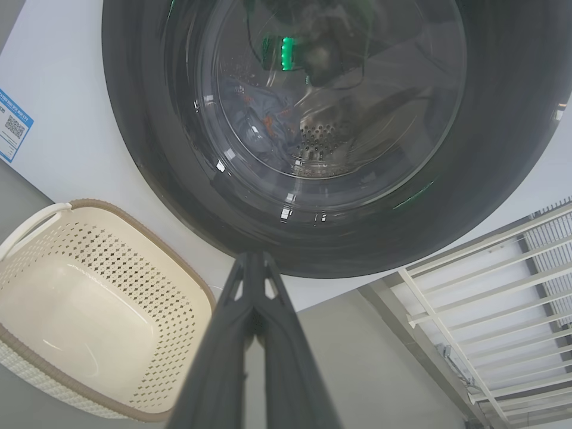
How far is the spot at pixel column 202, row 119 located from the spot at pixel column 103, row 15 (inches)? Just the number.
5.8
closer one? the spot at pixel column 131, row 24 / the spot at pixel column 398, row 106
spot at pixel column 131, row 24
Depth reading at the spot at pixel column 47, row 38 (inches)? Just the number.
13.0
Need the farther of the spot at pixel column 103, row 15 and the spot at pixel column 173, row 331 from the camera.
spot at pixel column 173, row 331
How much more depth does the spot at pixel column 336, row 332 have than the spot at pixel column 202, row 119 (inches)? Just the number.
29.3
